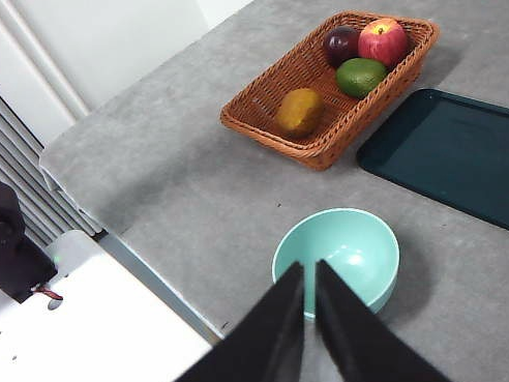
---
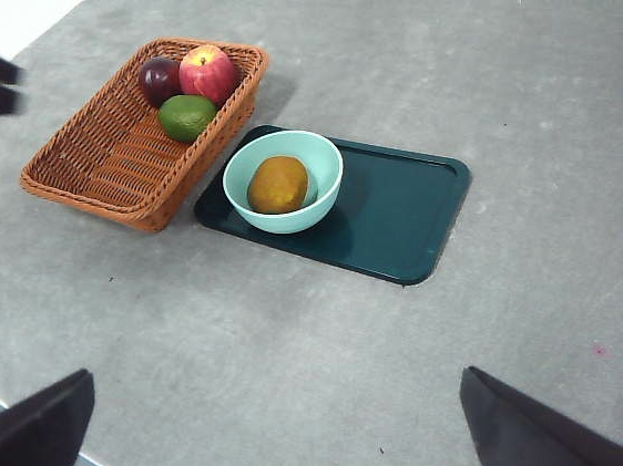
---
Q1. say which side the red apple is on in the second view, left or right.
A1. left

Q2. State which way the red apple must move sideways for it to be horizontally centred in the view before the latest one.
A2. left

